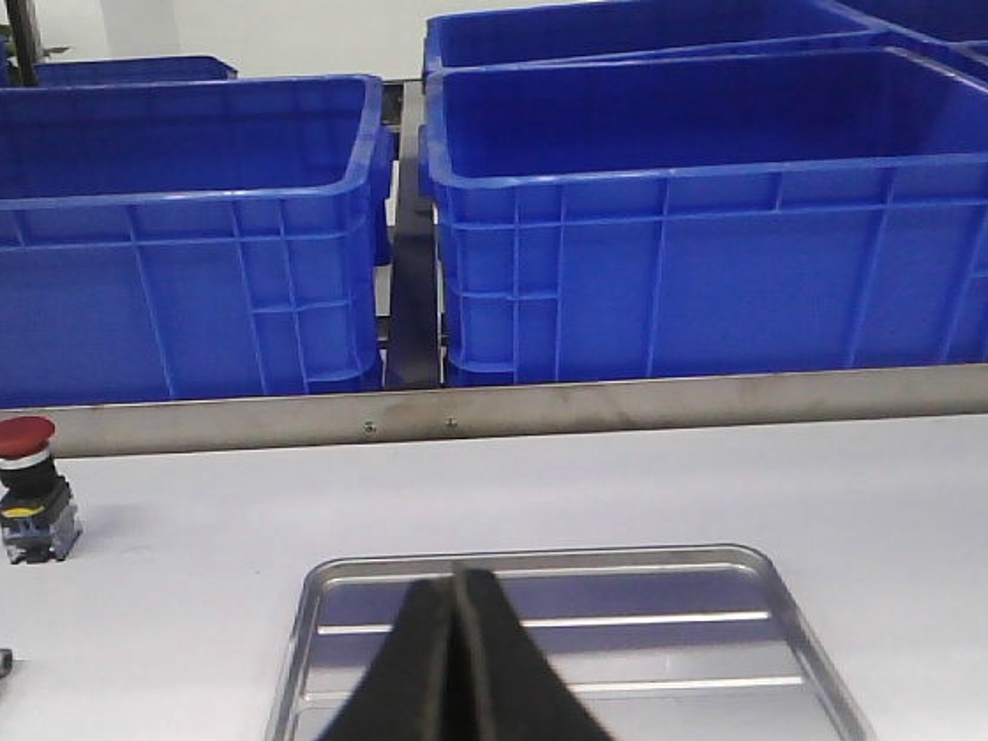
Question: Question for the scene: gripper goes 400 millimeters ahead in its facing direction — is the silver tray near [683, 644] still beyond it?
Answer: No

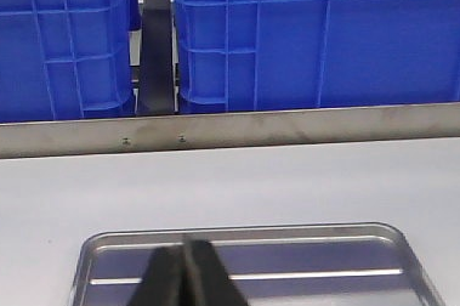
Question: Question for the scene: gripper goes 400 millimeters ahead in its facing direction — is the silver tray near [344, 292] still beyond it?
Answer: No

